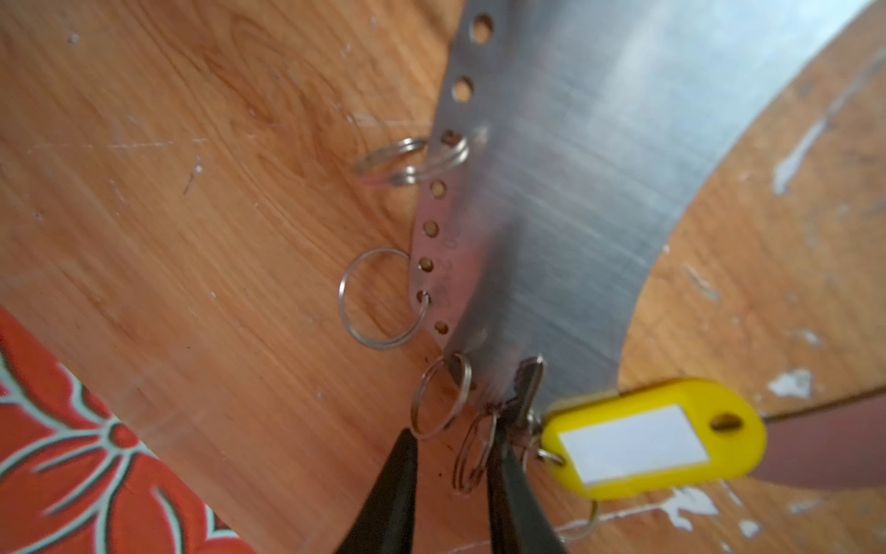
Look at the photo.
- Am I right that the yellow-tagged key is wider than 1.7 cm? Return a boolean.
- True
